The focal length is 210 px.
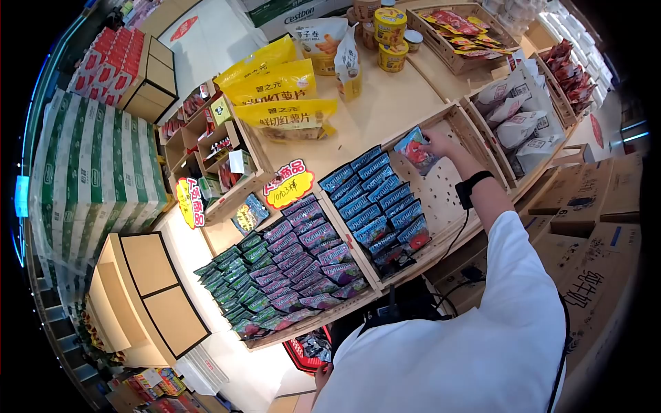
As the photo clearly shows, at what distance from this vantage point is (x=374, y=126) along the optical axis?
74.9cm

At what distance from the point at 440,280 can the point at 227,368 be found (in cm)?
205.0

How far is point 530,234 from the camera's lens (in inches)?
20.80

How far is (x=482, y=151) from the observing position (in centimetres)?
61.6

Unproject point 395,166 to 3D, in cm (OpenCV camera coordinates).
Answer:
(21.7, -13.7, 71.8)

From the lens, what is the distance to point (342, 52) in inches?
19.44

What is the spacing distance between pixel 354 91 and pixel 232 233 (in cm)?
73.5

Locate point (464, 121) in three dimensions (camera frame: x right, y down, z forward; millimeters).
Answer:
(461, -297, 604)

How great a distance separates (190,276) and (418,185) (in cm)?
184.7

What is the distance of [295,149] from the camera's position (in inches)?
29.92

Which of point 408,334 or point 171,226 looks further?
point 171,226

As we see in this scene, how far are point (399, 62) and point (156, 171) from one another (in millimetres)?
1919

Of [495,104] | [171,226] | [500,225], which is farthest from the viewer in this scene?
[171,226]

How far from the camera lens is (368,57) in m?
0.732

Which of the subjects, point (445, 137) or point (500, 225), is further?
point (445, 137)

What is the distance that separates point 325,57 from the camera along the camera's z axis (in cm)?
64.7

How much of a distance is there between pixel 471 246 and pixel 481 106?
56.7 cm

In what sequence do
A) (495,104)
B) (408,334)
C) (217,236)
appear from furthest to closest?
(217,236), (495,104), (408,334)

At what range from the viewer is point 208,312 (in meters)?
1.430

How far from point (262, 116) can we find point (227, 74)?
25.7 cm

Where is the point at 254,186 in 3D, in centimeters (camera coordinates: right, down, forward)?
(-29.5, -6.6, 73.5)

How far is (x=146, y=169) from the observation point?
1.188 meters

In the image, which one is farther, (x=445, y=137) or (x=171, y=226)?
(x=171, y=226)
